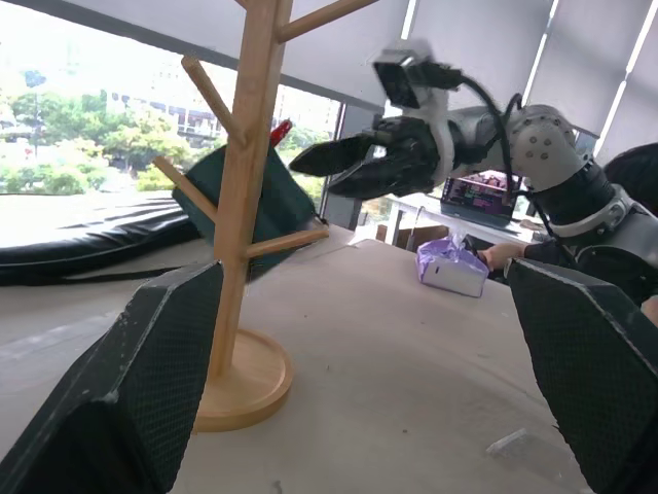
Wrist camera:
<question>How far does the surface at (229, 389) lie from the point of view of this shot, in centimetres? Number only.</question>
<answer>28.5</answer>
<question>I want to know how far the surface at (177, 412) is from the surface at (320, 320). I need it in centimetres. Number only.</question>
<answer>37.0</answer>
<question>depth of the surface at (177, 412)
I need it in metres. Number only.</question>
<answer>0.072</answer>
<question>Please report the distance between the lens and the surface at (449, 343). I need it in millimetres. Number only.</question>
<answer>452</answer>
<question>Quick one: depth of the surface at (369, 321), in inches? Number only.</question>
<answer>18.2</answer>
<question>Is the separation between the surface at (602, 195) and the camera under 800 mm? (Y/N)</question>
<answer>Y</answer>
